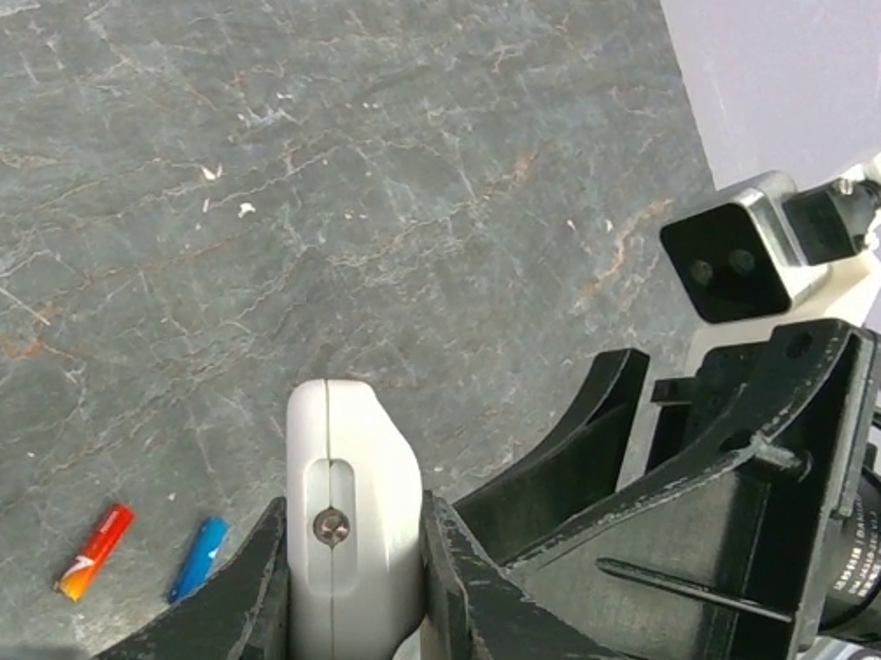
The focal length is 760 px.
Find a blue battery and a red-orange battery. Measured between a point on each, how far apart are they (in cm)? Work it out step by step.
Blue battery: at (211, 534), depth ≈ 34.5 cm
Red-orange battery: at (118, 520), depth ≈ 32.0 cm
Difference across the image ≈ 3.5 cm
Depth difference = 34.5 − 32.0 = 2.5 cm
Distance = √(difference across the image² + depth difference²) = √(3.5² + 2.5²) = 4.3 cm
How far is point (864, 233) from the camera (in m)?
0.229
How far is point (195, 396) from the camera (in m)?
0.358
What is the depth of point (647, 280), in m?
0.600
